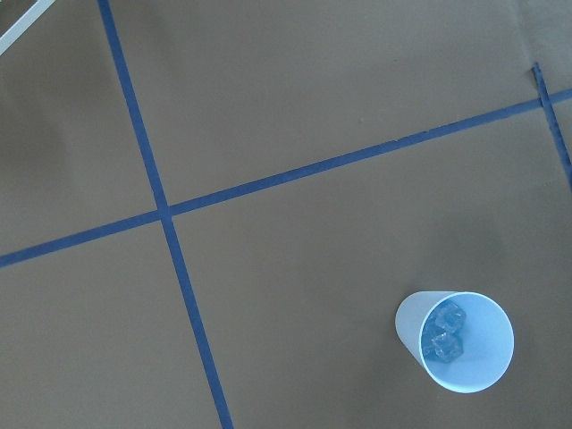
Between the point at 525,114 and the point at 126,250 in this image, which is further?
the point at 525,114

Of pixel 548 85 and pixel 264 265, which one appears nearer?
pixel 264 265

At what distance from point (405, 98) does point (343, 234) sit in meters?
0.149

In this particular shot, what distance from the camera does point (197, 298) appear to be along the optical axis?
15.12 inches

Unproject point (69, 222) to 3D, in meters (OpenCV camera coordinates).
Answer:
(-0.198, 0.006, 0.378)

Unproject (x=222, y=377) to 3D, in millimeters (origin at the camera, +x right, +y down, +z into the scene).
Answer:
(-59, 148, 382)

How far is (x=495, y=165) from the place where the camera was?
0.417m

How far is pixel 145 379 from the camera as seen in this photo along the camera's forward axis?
1.232 feet

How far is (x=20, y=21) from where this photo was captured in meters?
0.378

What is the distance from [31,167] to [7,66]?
0.097m

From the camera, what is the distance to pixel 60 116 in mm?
383

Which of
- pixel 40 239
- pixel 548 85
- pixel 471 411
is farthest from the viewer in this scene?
pixel 548 85

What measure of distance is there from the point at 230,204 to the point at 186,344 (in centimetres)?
13.5

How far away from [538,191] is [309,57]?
0.267 meters

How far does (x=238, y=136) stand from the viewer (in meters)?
0.397

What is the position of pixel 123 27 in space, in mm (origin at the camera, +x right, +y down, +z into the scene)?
(-154, -180, 393)

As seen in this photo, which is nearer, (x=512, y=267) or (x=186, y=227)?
(x=186, y=227)

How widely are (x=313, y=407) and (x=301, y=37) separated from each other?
13.97 inches

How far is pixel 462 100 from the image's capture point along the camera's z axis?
0.419 metres

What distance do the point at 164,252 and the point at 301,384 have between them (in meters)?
0.177

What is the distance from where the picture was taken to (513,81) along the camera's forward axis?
0.425m

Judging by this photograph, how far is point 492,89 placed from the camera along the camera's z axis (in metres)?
0.422

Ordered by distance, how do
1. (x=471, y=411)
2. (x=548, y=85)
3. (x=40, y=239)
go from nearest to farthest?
(x=40, y=239), (x=471, y=411), (x=548, y=85)
